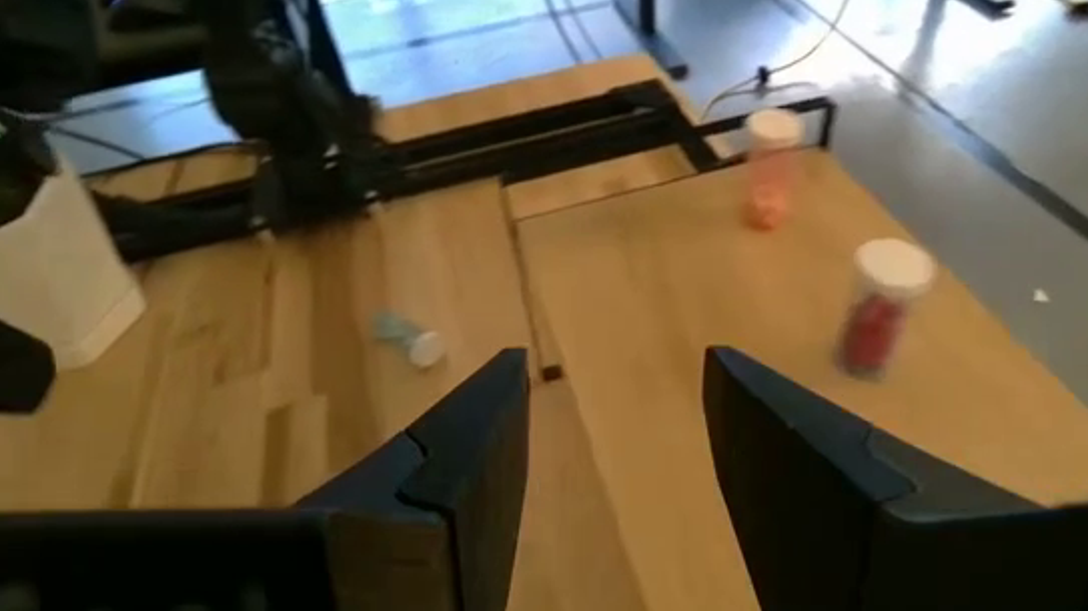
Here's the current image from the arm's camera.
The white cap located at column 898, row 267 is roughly 2.8 cm across.
